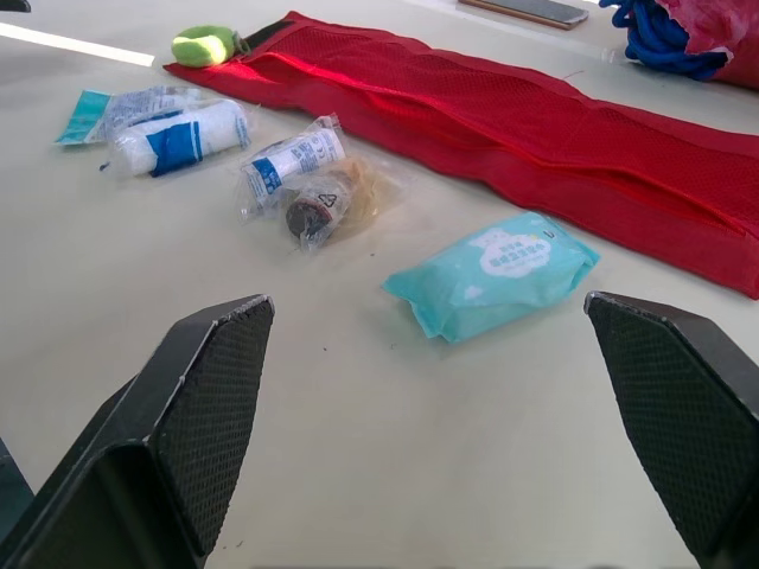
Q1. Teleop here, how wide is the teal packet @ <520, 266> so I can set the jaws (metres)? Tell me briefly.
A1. The width across the teal packet @ <520, 266> works out to 0.048 m.

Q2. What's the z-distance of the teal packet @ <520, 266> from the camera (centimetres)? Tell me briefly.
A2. The teal packet @ <520, 266> lies at roughly 22.0 cm from the camera.

